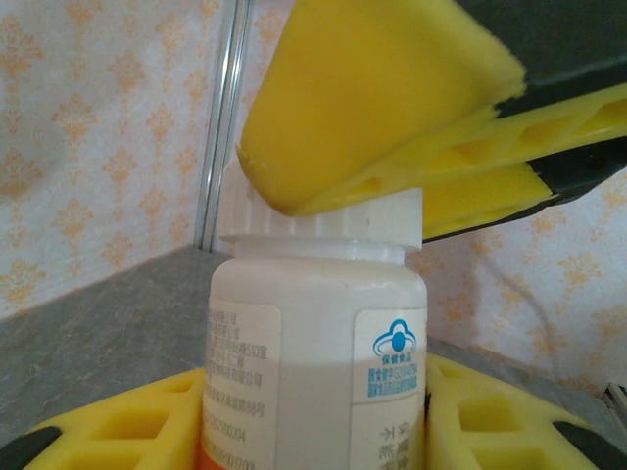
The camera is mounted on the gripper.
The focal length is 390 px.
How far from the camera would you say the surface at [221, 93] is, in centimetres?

Around 66.8 centimetres

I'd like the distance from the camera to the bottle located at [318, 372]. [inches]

Around 2.5 inches

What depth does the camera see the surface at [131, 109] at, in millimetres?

Around 515 millimetres

